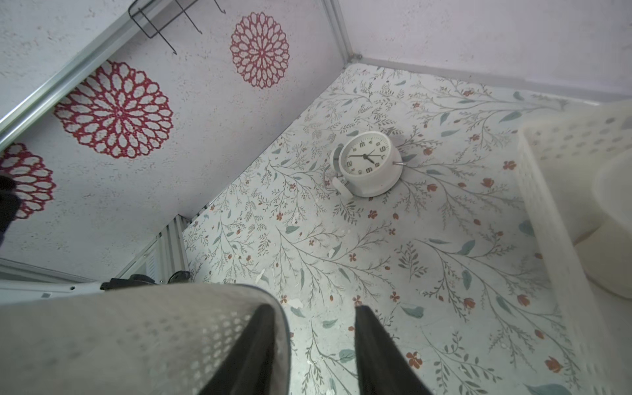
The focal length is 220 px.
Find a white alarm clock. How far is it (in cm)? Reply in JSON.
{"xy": [367, 161], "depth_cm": 40.8}
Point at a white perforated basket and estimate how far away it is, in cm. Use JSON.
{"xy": [567, 144], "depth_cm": 27.5}
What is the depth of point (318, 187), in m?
0.492
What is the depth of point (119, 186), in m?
0.582
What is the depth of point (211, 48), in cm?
55.2
